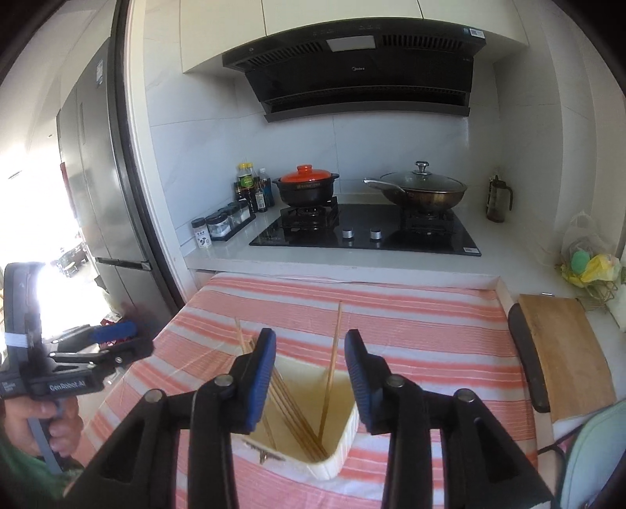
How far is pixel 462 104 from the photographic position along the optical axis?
2.079 ft

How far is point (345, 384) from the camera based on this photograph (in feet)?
0.90

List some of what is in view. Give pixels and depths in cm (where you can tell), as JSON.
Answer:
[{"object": "holder", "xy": [337, 450], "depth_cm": 19.4}, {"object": "fridge", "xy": [98, 176]}, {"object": "single chopstick", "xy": [333, 364]}]

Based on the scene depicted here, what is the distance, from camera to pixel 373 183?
0.53m

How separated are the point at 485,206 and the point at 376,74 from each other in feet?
2.49

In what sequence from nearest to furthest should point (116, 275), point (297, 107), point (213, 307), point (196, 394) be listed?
point (196, 394), point (213, 307), point (297, 107), point (116, 275)

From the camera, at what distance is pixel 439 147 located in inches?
33.06

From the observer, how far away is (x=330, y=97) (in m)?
0.79

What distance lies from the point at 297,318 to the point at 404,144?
2.843ft

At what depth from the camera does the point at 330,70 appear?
665 millimetres

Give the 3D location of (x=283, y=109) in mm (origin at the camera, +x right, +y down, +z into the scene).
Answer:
(-112, -703, 873)

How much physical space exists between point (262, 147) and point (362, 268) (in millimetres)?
858

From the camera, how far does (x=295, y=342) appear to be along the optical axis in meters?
0.49

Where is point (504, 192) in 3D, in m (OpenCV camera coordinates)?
(0.800, -0.319, 0.704)

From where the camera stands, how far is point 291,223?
2.880ft

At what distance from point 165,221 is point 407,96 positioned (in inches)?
40.27

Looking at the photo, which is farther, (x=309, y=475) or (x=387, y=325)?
(x=387, y=325)

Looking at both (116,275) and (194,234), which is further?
(116,275)
